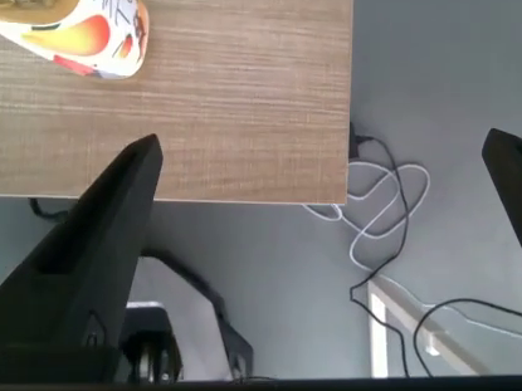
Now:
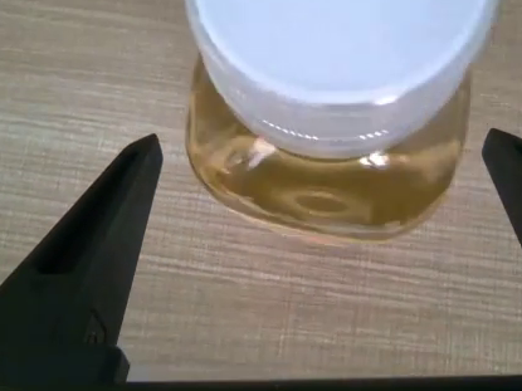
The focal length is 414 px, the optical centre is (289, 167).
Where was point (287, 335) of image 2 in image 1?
[92, 147]
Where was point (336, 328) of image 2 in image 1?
[127, 139]
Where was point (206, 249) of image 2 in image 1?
[23, 93]
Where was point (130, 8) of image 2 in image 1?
out of view
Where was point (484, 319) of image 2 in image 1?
[229, 124]
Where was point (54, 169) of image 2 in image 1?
out of view
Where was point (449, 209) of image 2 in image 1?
[205, 51]
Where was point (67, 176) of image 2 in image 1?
out of view
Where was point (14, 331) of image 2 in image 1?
on the gripper
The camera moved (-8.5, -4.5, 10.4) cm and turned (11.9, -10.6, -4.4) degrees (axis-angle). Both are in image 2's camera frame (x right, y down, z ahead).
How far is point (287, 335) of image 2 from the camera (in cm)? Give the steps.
Same point in image 1: (92, 147)
Lens distortion: small
Corrected for the turn = (92, 147) rotated by (-11.9, 10.6, 4.4) degrees = (177, 221)
Parallax in y = 221 - 335 = -114 px
Pixels from centre = 221 - 167 = 54 px
Depth = (focal length * move down - pixels from centre * move ahead) / parallax = (414 * (-4.5) - 54 * 10.4) / (-114) = (-1863 - 561.6) / (-114) = -2424.6 / (-114) = 21.3 cm
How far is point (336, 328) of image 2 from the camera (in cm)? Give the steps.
Same point in image 1: (127, 139)
Lens distortion: small
Corrected for the turn = (127, 139) rotated by (-11.9, 10.6, 4.4) degrees = (209, 216)
Parallax in x = 209 - 336 = -127 px
Pixels from centre = 209 - 289 = -80 px
Depth = (focal length * move right - pixels from centre * move ahead) / parallax = (414 * (-8.5) - (-80) * 10.4) / (-127) = (-3519 - (-832)) / (-127) = -2687 / (-127) = 21.2 cm
